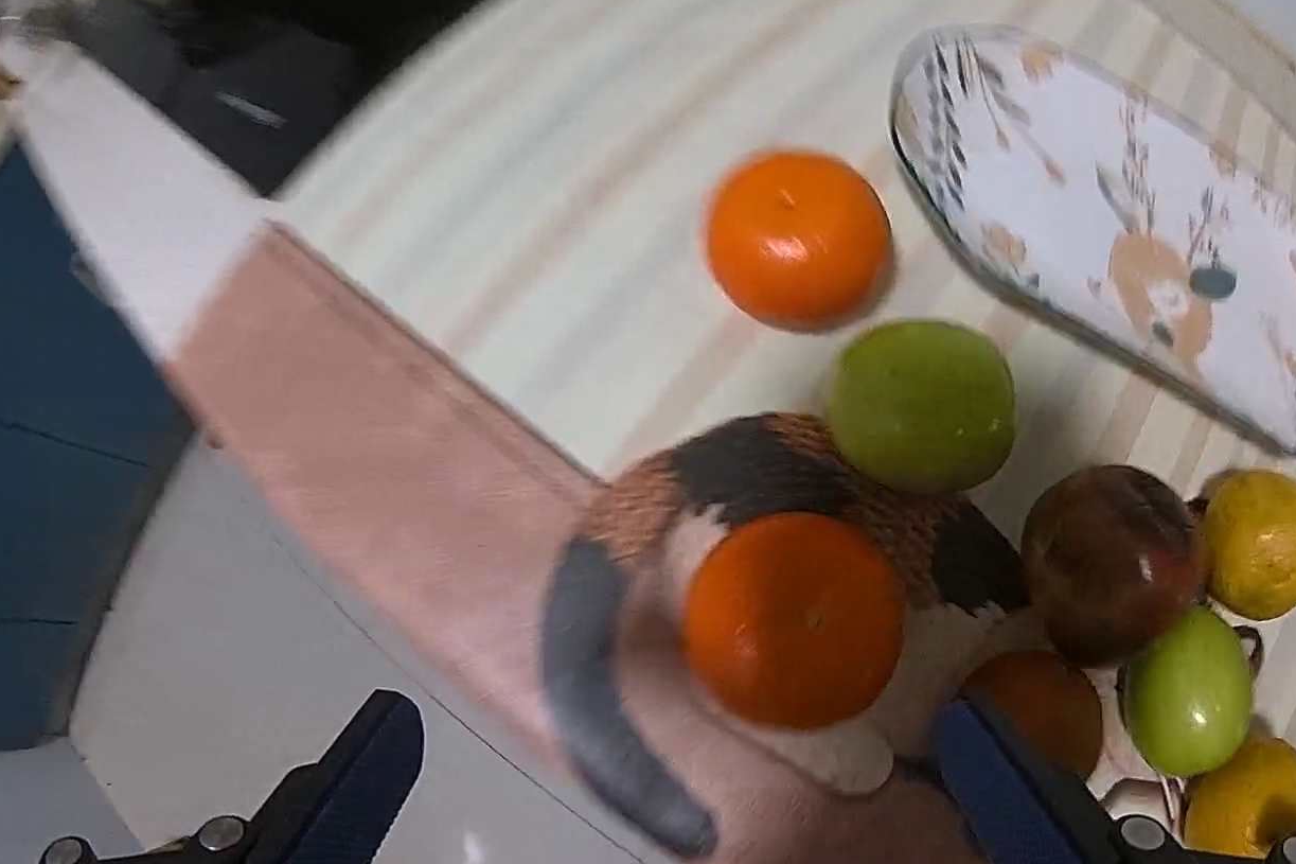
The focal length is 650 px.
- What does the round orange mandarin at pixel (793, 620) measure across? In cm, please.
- Approx. 6.3 cm
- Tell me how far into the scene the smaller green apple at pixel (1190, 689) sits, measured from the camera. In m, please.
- Approx. 0.159 m
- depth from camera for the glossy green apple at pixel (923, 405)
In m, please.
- Approx. 0.174 m
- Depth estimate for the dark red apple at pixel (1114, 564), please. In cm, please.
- Approx. 15.7 cm
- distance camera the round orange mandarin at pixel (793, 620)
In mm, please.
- Approx. 167 mm
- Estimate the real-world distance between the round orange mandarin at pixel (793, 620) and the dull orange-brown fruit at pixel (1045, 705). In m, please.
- Approx. 0.082 m
